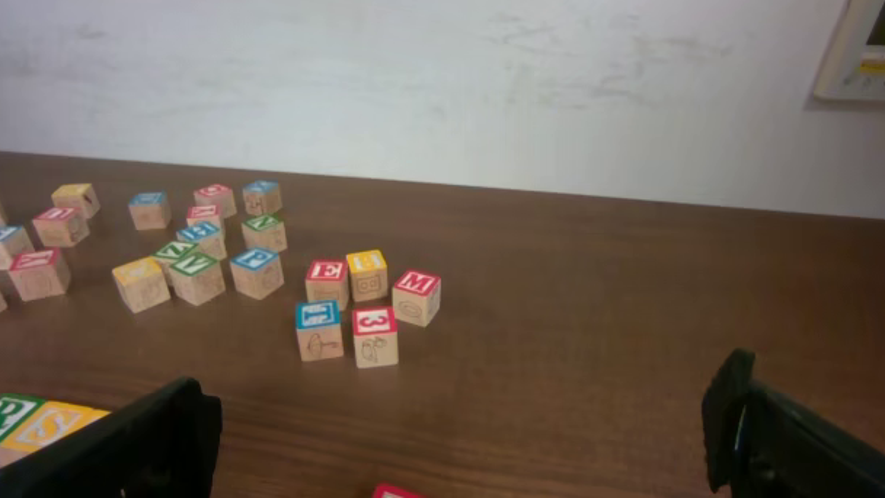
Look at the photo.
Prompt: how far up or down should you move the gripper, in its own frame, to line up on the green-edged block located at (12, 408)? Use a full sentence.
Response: The up/down move of the end effector in its own frame that lines it up with the green-edged block located at (12, 408) is 5.0 in down.

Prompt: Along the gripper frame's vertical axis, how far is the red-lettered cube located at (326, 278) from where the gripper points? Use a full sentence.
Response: The TCP, moving up or down in the end effector's frame to center on the red-lettered cube located at (326, 278), needs to go 4.8 in down.

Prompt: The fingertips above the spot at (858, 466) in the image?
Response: Yes.

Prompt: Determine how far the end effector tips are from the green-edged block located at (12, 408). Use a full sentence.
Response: The separation between the fingertips and the green-edged block located at (12, 408) measures 11.8 in.

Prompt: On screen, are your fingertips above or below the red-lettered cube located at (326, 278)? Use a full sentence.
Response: In the photo, the fingertips are below the red-lettered cube located at (326, 278).

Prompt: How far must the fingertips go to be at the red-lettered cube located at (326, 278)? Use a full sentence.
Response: The red-lettered cube located at (326, 278) sits 12.0 in from the gripper's fingertips.

